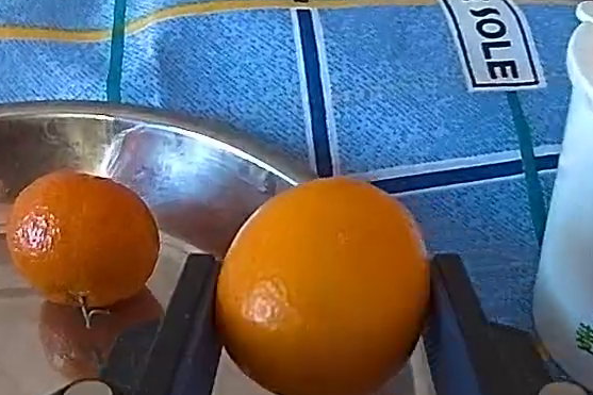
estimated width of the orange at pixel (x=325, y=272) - 3 cm
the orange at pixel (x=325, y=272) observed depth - 10 cm
